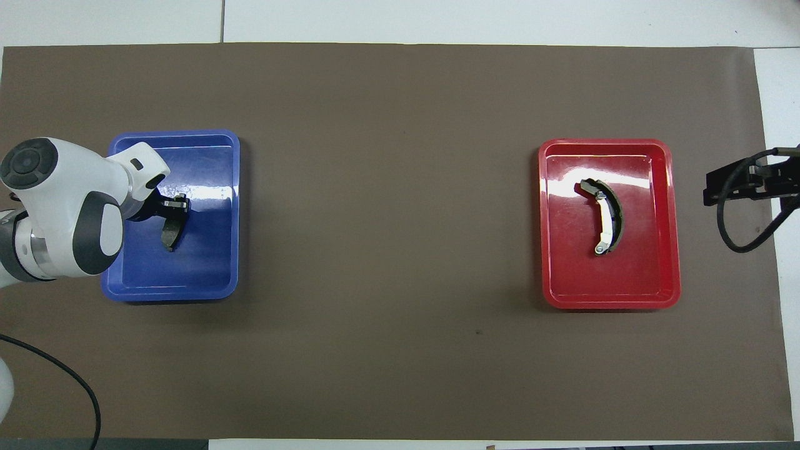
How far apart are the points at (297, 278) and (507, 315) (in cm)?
41.8
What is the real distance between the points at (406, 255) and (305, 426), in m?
0.38
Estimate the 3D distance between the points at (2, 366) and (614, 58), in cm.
107.9
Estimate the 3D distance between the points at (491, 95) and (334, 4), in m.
0.39
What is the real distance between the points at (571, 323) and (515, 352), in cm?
12.5
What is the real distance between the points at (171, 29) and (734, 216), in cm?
122.9
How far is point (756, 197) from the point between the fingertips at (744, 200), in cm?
7.8
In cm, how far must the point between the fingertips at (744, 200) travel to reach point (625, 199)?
32.9
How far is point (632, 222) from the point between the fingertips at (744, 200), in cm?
33.2
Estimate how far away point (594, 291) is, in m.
0.84
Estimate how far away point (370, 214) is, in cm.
86.6
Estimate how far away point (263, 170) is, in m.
0.88
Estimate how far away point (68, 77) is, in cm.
90.6
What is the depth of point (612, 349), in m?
0.83
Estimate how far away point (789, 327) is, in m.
0.84
